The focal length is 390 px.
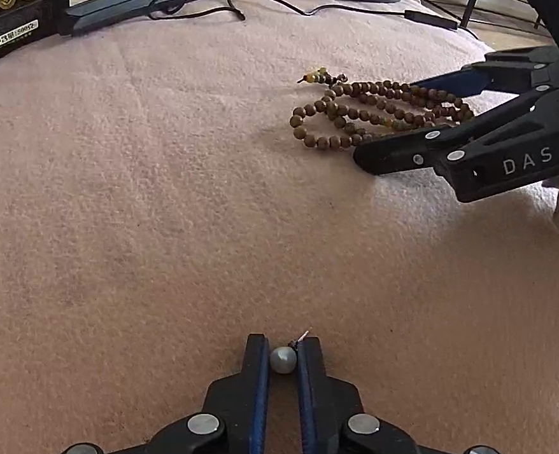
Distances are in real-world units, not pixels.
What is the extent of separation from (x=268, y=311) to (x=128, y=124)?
127mm

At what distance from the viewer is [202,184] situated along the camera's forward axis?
0.166 m

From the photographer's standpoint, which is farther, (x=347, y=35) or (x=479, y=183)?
(x=347, y=35)

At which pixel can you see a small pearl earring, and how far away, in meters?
[283,360], 0.115 meters

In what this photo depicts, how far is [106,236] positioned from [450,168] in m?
0.135

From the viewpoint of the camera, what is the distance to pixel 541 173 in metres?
0.126

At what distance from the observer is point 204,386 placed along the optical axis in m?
0.110

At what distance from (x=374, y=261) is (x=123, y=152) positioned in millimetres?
125

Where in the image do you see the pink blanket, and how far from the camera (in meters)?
[87,229], 0.143 meters

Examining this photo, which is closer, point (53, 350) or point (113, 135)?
point (53, 350)

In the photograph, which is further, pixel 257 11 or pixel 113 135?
pixel 257 11

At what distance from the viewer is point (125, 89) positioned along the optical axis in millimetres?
213

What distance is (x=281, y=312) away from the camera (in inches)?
5.14

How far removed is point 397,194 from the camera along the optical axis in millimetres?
178

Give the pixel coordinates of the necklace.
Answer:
(329, 105)

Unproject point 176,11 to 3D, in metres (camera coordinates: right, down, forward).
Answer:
(-0.094, -0.200, 0.314)

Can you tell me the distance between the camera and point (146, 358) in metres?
0.113

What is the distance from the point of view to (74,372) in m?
0.105

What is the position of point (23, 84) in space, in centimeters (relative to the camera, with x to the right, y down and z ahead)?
(-17.5, -10.0, 21.4)

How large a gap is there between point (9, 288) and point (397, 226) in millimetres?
160
